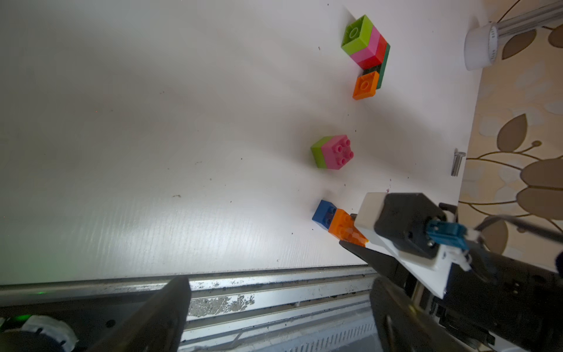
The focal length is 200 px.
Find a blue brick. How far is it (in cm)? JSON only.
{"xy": [325, 211], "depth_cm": 27.1}
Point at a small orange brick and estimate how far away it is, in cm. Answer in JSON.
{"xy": [366, 82], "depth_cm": 28.9}
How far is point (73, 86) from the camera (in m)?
0.142
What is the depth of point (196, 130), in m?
0.189
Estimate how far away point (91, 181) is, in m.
0.152
